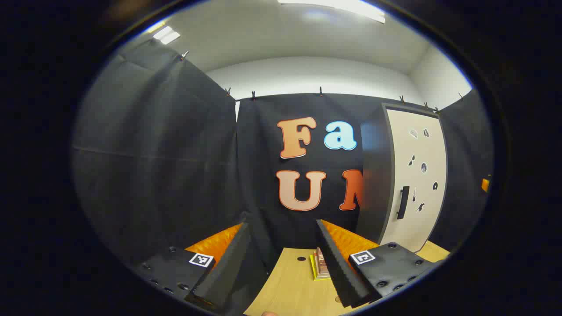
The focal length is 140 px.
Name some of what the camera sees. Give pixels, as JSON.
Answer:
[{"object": "cabinet", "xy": [415, 180]}, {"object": "table", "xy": [294, 285]}]

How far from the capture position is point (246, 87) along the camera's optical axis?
5.157ft

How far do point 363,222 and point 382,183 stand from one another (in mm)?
316

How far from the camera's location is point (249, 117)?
1.084m

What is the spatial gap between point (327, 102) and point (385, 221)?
100.8cm

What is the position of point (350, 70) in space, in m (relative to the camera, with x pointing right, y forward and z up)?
(0.911, 1.295, 1.310)

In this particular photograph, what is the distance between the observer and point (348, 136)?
36.03 inches

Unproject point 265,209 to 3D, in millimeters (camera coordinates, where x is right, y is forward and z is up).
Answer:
(-111, 1037, -435)

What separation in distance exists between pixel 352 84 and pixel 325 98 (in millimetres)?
693

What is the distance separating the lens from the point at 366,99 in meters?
0.929

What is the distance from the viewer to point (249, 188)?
3.375ft

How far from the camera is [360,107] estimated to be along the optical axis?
0.927m

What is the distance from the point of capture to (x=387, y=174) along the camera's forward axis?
438 millimetres

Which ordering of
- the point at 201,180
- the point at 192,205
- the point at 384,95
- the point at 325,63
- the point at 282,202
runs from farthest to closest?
the point at 325,63 → the point at 384,95 → the point at 282,202 → the point at 201,180 → the point at 192,205

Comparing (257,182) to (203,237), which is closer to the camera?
(203,237)

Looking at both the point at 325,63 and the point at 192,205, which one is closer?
the point at 192,205

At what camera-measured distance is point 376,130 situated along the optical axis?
20.69 inches

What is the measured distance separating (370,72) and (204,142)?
2134 millimetres
